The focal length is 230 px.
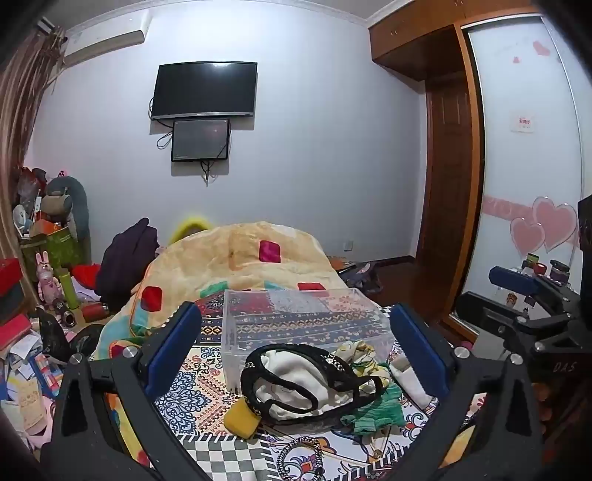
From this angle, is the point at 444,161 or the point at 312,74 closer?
the point at 312,74

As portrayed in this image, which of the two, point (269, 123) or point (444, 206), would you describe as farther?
point (444, 206)

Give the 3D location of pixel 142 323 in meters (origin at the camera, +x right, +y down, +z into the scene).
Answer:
(-0.443, 0.244, 0.511)

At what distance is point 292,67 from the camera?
1413 mm

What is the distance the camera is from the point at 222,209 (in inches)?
62.05

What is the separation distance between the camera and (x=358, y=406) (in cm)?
19.2

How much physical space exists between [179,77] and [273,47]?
760 millimetres

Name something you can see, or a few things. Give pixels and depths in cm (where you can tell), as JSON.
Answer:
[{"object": "yellow sponge", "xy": [241, 418], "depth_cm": 18.6}, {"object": "clear plastic box", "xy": [296, 322]}, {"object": "folded beige blanket", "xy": [241, 259], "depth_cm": 80.6}]

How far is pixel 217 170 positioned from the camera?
148.4cm

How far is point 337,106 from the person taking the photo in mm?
1623

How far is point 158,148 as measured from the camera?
4.221 feet

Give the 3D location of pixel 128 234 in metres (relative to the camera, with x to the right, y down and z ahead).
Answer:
(-0.748, -0.019, 0.813)

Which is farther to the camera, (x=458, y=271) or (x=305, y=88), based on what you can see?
(x=305, y=88)

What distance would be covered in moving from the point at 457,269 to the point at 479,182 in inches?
21.50

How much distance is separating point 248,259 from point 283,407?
25.81 inches

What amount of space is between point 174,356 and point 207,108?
159.6 centimetres

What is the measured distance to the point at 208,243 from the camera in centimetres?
81.6

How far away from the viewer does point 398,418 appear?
0.607ft
